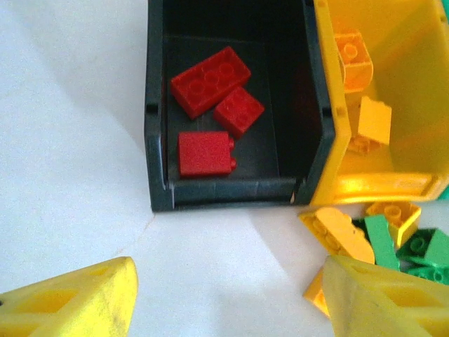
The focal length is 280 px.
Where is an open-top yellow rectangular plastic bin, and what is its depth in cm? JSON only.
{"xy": [404, 31], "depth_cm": 25.5}
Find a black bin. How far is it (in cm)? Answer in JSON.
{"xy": [281, 154], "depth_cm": 23.9}
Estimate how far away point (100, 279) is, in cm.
7.5
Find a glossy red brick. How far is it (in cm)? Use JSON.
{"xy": [198, 88], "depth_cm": 23.1}
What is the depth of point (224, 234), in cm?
22.8
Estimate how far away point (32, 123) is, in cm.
22.1
